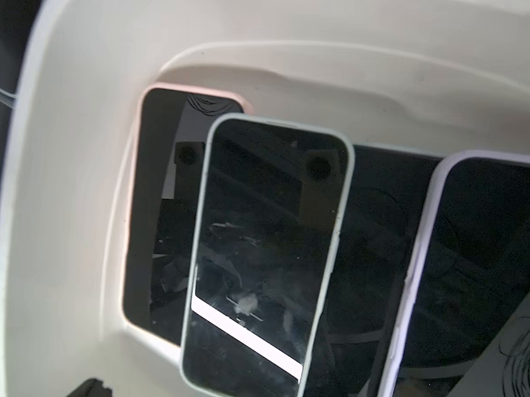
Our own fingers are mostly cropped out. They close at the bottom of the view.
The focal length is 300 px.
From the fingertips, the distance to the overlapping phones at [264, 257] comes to 7 cm.
